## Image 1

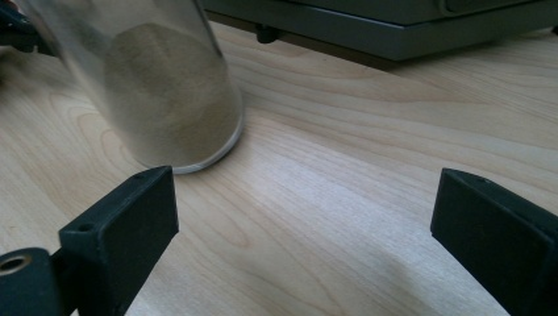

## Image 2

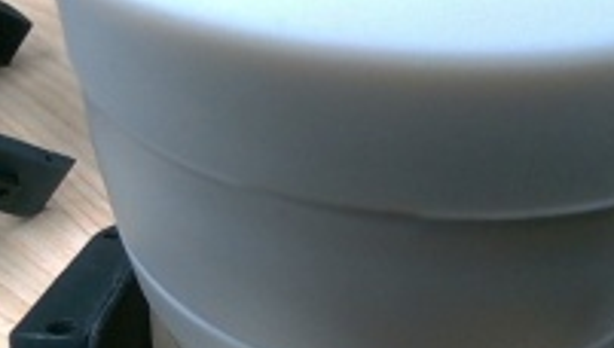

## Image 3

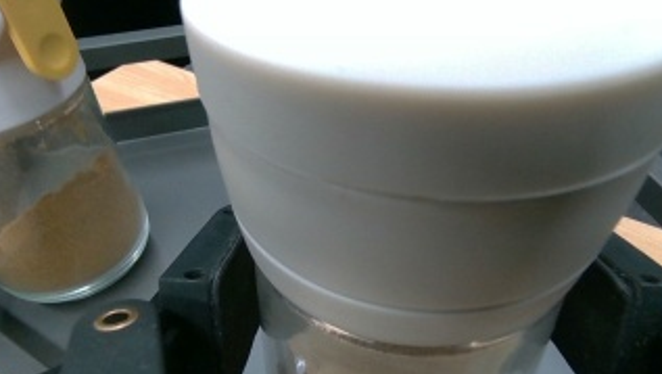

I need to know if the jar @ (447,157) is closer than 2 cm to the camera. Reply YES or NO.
NO.
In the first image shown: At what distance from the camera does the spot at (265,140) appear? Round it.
Around 11 cm.
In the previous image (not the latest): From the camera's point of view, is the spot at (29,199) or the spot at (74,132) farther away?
The spot at (74,132).
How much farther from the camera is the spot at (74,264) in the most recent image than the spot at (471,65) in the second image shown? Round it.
12 cm.
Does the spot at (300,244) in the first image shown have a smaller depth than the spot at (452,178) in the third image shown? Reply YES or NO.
NO.
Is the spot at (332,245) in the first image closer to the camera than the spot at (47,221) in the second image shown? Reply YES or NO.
YES.
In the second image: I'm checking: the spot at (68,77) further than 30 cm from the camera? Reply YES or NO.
NO.
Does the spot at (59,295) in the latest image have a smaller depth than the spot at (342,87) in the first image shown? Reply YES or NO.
NO.
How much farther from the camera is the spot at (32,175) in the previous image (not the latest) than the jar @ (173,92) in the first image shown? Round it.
7 cm.
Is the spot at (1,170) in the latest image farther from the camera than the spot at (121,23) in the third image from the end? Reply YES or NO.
YES.
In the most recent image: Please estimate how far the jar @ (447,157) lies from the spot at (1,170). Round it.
Around 14 cm.
